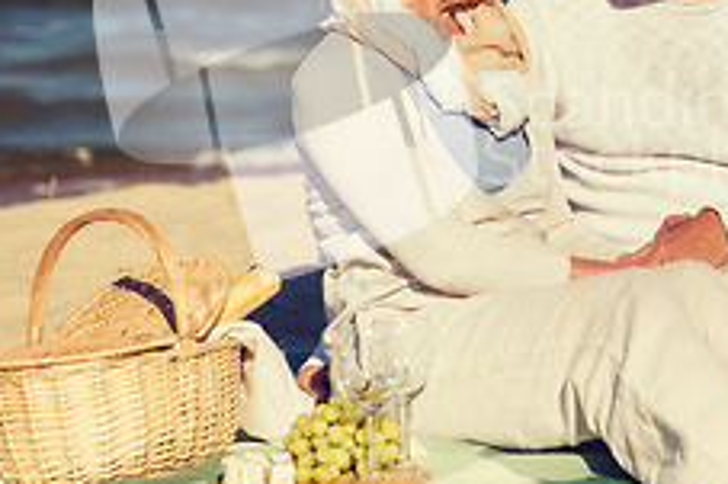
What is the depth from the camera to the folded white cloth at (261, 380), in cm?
345.1
